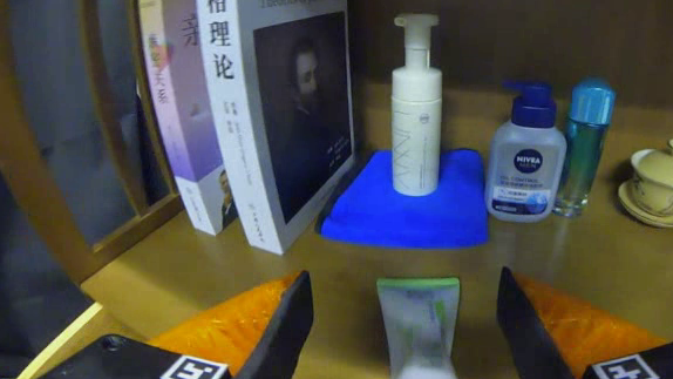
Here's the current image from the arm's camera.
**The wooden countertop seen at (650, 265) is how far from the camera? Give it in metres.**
0.227 metres.

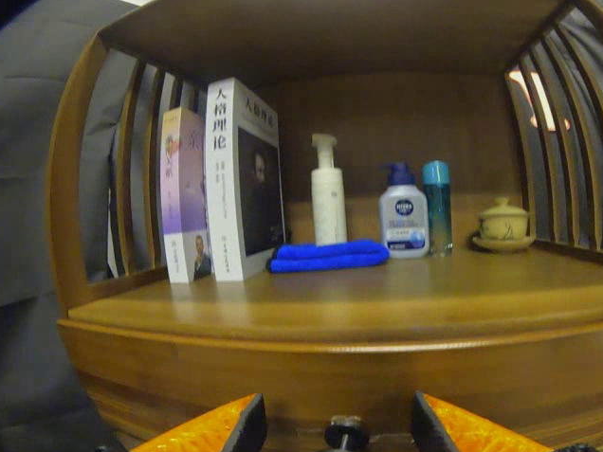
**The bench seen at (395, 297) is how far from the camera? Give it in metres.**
0.206 metres.

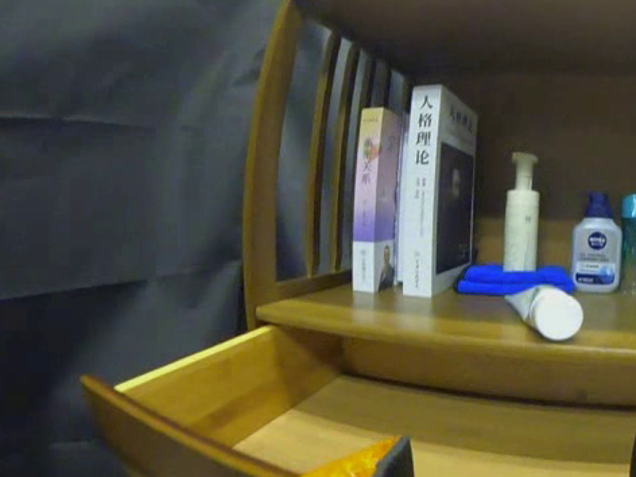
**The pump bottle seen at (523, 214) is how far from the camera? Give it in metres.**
0.503 metres.

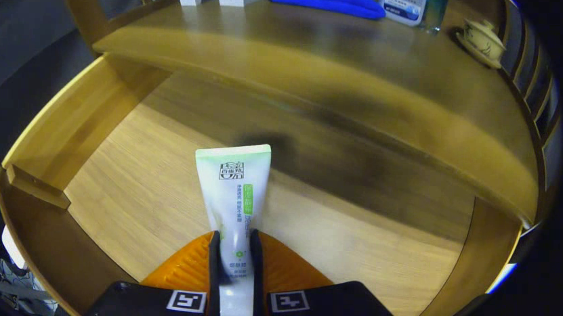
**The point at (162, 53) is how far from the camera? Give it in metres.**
0.143 metres.

